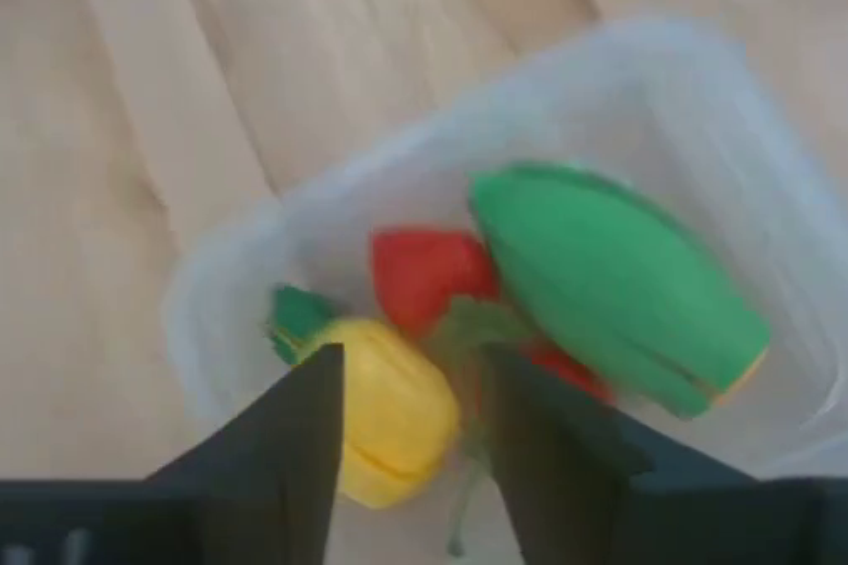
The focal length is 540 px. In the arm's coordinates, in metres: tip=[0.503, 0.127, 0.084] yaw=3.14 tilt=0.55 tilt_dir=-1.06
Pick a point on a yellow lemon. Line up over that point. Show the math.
Yellow lemon: at (380, 407)
Going straight down, the gripper lands at: (453, 350)
Error right in the image ≈ -0.019 m
Error up in the image ≈ -0.016 m
Image right, in the arm's axes = (cos(yaw), sin(yaw)) = (cos(3.14), sin(3.14)) = (-1.000, 0.002)
Image up, in the arm's axes = (-sin(yaw), cos(yaw)) = (-0.002, -1.000)
Move = error right × image right + error up × image up = -0.019 × (-1.000, 0.002) + (-0.016) × (-0.002, -1.000) = (0.019, 0.016) m
Goal = tip + move = (0.503, 0.127) + (0.019, 0.016) = (0.522, 0.143) m
Length of the move = √(0.019² + 0.016²) = 0.025 m
Lined up already (within 0.02 m)? 0.025 ≥ 0.02, so no
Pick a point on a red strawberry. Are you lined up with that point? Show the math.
Red strawberry: at (432, 273)
Going straight down, the gripper lands at: (453, 350)
Error right in the image ≈ -0.006 m
Error up in the image ≈ 0.022 m
Image right, in the arm's axes = (cos(yaw), sin(yaw)) = (cos(3.14), sin(3.14)) = (-1.000, 0.002)
Image up, in the arm's axes = (-sin(yaw), cos(yaw)) = (-0.002, -1.000)
Move = error right × image right + error up × image up = -0.006 × (-1.000, 0.002) + 0.022 × (-0.002, -1.000) = (0.006, -0.022) m
Goal = tip + move = (0.503, 0.127) + (0.006, -0.022) = (0.509, 0.105) m
Length of the move = √(0.006² + (-0.022)²) = 0.023 m
Lined up (within 0.02 m)? 0.023 ≥ 0.02, so no
